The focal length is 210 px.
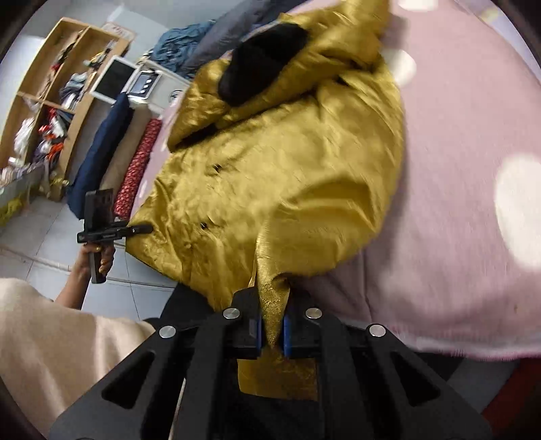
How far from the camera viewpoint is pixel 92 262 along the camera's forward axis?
0.31 m

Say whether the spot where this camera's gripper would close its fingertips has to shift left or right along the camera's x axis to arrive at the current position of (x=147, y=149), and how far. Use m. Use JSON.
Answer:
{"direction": "left", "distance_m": 0.509}

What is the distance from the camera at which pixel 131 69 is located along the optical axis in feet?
3.30

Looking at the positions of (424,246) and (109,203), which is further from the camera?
(109,203)

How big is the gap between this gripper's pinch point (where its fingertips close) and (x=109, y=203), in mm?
374

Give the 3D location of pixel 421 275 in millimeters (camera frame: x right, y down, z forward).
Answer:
(95, 35, 100)

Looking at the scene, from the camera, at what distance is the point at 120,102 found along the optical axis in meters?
0.58

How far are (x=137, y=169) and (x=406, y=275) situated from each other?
87.9 cm

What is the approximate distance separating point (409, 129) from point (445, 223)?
0.08 meters

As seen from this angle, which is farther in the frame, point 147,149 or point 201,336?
point 147,149

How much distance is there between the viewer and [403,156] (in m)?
0.12

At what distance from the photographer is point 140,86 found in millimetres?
1030

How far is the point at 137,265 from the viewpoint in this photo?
1012mm

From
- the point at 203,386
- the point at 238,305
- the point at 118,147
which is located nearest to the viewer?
the point at 203,386

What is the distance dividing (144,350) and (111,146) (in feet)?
2.82

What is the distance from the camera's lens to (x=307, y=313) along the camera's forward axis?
0.08 m

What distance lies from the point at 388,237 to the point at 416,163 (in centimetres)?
5.8

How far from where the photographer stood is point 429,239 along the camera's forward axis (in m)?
0.10

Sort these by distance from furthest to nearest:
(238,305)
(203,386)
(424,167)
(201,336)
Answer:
(424,167), (238,305), (201,336), (203,386)

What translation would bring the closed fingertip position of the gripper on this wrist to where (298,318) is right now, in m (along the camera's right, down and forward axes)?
(0.011, 0.006, -0.050)

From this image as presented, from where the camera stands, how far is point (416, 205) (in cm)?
11.3

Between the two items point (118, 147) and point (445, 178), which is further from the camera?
point (118, 147)

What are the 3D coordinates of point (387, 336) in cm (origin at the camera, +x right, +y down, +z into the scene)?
(4.6, 4.5, 6.1)

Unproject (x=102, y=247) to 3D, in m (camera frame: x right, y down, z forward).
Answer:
(-0.343, 0.060, 0.323)

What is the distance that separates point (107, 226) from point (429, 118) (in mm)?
500

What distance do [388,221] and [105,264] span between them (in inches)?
19.19

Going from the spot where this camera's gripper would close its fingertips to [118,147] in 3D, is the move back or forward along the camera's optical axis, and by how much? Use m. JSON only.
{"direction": "forward", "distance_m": 0.521}
